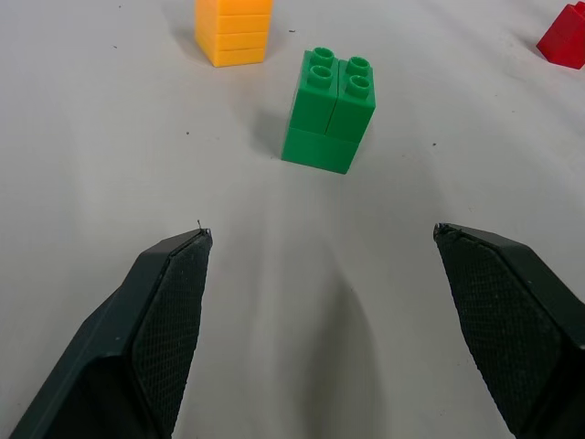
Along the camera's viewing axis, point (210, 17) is one hundred seventy-eight millimetres out.
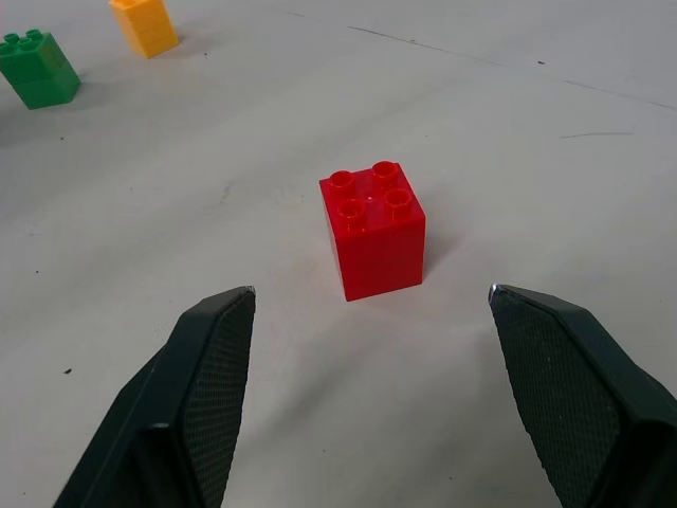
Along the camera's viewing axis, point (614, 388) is sixty-one millimetres out.
